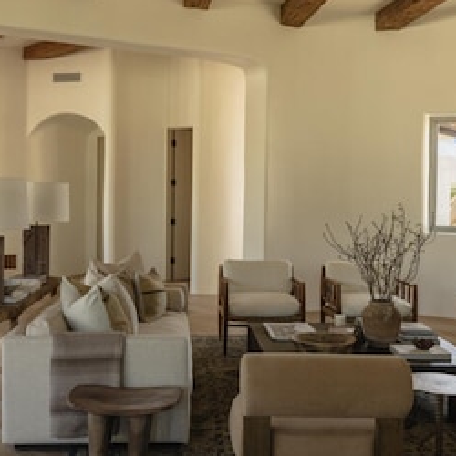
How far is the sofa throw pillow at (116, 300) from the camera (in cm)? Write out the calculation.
Opposite edges: (108, 275), (131, 333)
Physical span ≈ 40.7 cm
Span in pixels = sqrt((131 - 108)^2 + (333 - 275)^2) = 62 px
Focal length ≈ 610 px
Depth = focal length * physical span / span in pixels = 610 * 40.7 / 62 = 400.4 cm
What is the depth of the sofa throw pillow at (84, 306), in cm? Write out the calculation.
Opposite edges: (93, 286), (105, 332)
Physical span ≈ 27.5 cm
Span in pixels = sqrt((105 - 93)^2 + (332 - 286)^2) = 48 px
Depth = focal length * physical span / span in pixels = 610 * 27.5 / 48 = 349.5 cm
